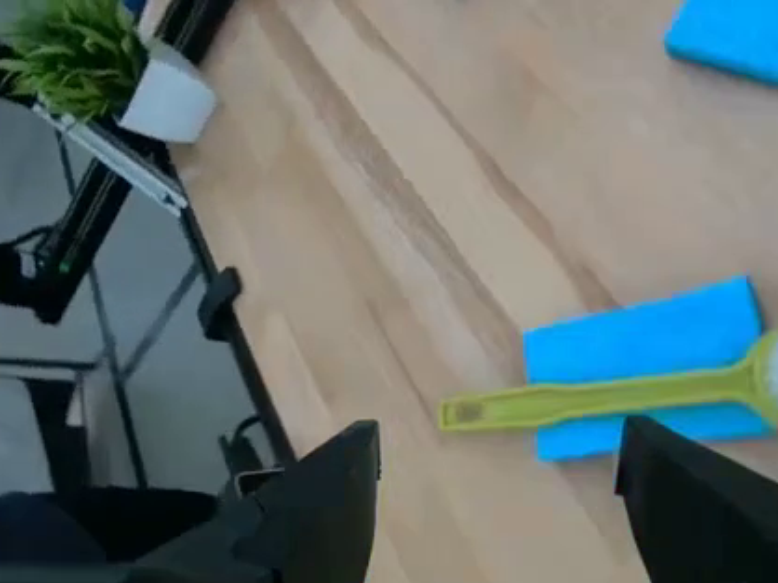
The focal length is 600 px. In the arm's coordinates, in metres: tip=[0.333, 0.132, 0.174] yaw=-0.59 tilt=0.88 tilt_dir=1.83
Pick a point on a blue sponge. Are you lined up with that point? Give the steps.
Blue sponge: at (762, 38)
Spot straight below the gripper: (752, 442)
Error right in the picture ≈ 0.019 m
Error up in the picture ≈ 0.160 m
Picture right, in the arm's axes = (cos(yaw), sin(yaw)) = (cos(-0.59), sin(-0.59)) = (0.831, -0.556)
Picture up, in the arm's axes = (-sin(yaw), cos(yaw)) = (0.556, 0.831)
Move = error right · picture right + error up · picture up = 0.019 · (0.831, -0.556) + 0.160 · (0.556, 0.831) = (0.105, 0.122) m
Target = tip + move = (0.333, 0.132) + (0.105, 0.122) = (0.438, 0.254) m
Distance to move = √(0.105² + 0.122²) = 0.161 m
Lined up (within 0.02 m)? 0.161 ≥ 0.02, so no
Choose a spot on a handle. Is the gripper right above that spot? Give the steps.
Handle: at (535, 406)
Spot straight below the gripper: (752, 442)
Error right in the picture ≈ -0.089 m
Error up in the picture ≈ 0.016 m
Picture right, in the arm's axes = (cos(yaw), sin(yaw)) = (cos(-0.59), sin(-0.59)) = (0.831, -0.556)
Picture up, in the arm's axes = (-sin(yaw), cos(yaw)) = (0.556, 0.831)
Move = error right · picture right + error up · picture up = -0.089 · (0.831, -0.556) + 0.016 · (0.556, 0.831) = (-0.065, 0.063) m
Target = tip + move = (0.333, 0.132) + (-0.065, 0.063) = (0.268, 0.195) m
Distance to move = √((-0.065)² + 0.063²) = 0.091 m
Lined up (within 0.02 m)? 0.091 ≥ 0.02, so no
